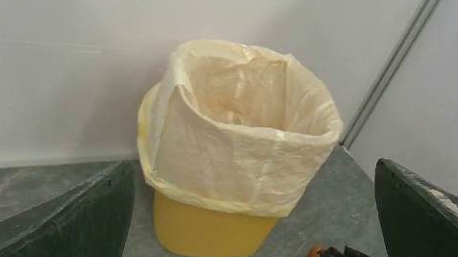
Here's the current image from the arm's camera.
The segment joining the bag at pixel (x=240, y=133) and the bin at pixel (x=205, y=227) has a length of 20.9 centimeters.
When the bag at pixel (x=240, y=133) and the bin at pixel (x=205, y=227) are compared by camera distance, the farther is the bin.
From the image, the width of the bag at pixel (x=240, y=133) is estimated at 31.3 centimeters.
